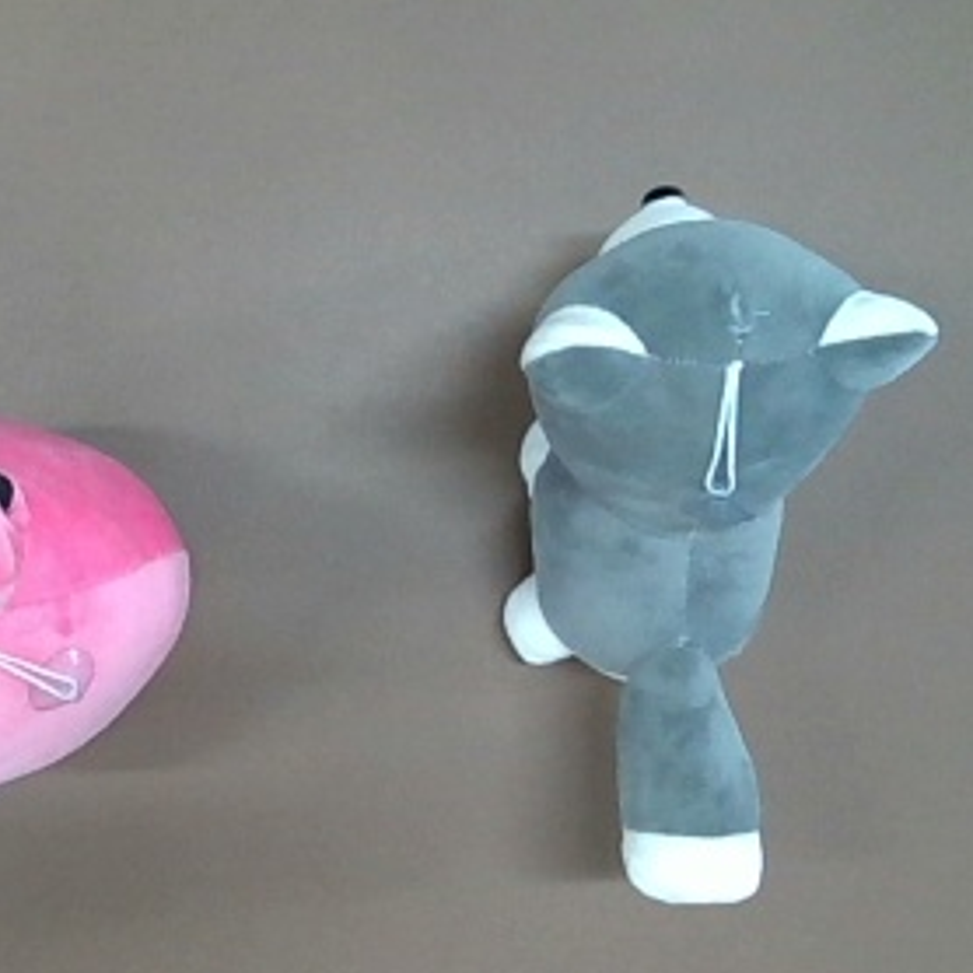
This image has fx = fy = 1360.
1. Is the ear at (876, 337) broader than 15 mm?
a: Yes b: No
a
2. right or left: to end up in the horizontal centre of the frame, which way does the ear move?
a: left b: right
a
